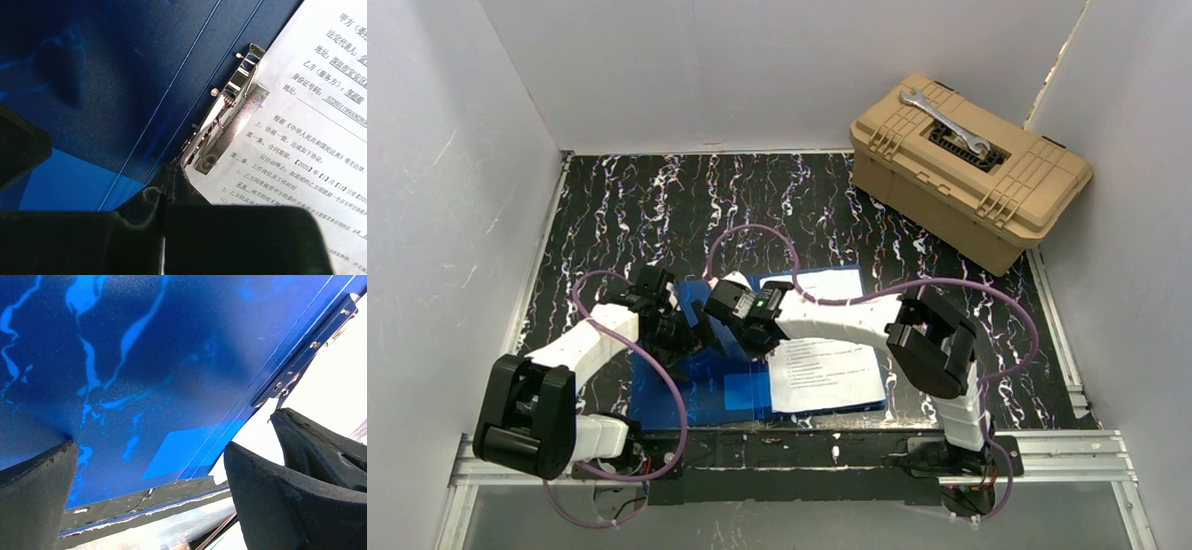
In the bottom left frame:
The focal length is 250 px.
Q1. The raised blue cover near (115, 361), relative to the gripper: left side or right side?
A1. Left

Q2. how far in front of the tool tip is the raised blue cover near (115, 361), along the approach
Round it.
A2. 1 cm

